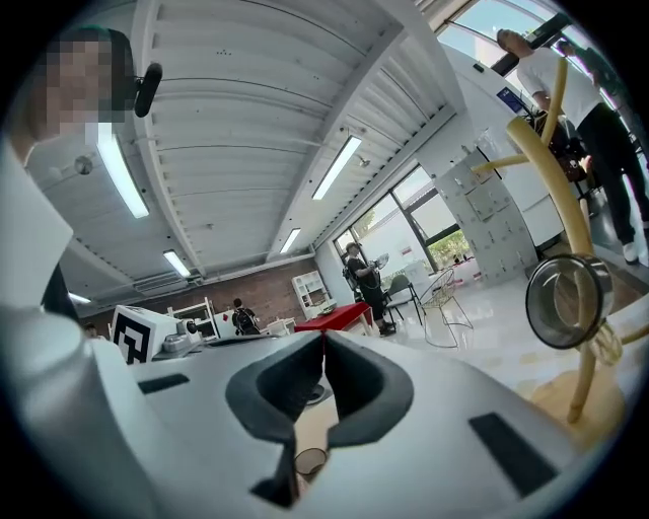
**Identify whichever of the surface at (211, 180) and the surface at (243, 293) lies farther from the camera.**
The surface at (243, 293).

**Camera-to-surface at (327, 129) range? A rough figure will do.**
1.5 metres.

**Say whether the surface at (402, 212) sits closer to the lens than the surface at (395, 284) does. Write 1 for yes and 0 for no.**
0

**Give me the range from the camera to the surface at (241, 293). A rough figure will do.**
4.3 metres.

